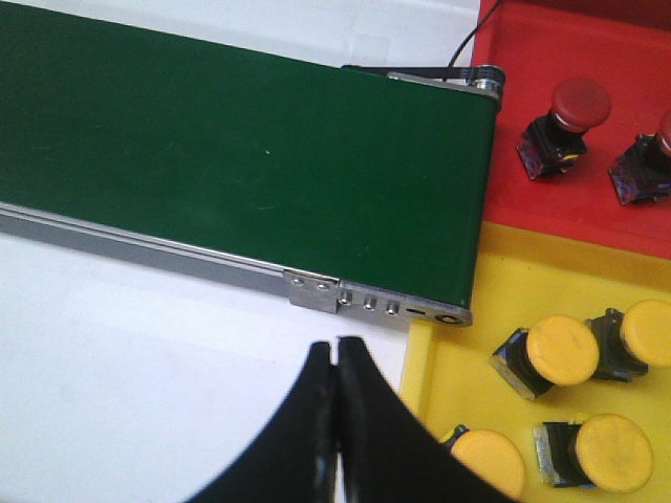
In this image, the depth of the spot at [579, 395] is roughly 34.3cm.
The real-world distance between the red tray at [545, 220] and the yellow tray at [461, 368] is approximately 11.6cm.
Looking through the camera, the spot at [574, 20] is about 46.1cm away.
The Euclidean distance from the spot at [648, 449] to the spot at [469, 309] measures 11.0cm.
Measured from the camera, the farther of the yellow tray at [461, 368] and the spot at [469, 309] is the yellow tray at [461, 368].
The camera's distance to the red tray at [545, 220] comes out to 35.6cm.
Comparing the spot at [648, 449] and the spot at [576, 184], the smaller distance from the camera belongs to the spot at [648, 449].
